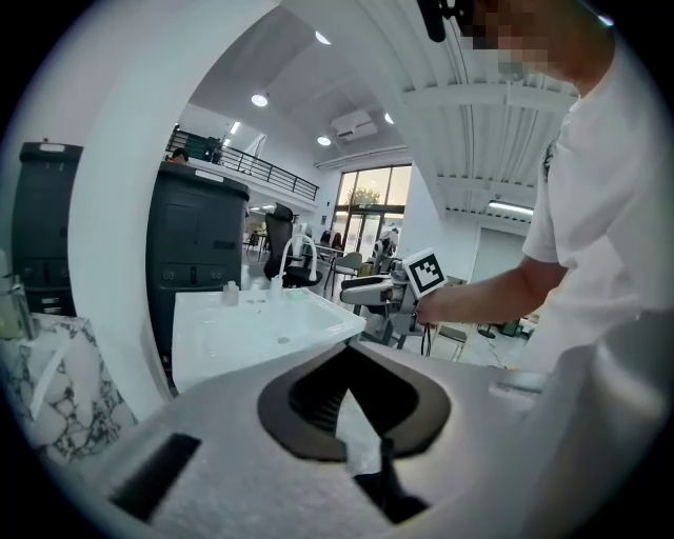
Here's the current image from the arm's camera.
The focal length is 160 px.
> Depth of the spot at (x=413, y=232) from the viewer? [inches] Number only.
177.7
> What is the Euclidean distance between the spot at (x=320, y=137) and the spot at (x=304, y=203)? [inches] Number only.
105.4
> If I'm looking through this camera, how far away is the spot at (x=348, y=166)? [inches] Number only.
231.8
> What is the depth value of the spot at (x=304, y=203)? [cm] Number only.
634.4
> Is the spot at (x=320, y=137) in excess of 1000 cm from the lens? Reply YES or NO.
NO
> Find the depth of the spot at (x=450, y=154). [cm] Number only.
181.7
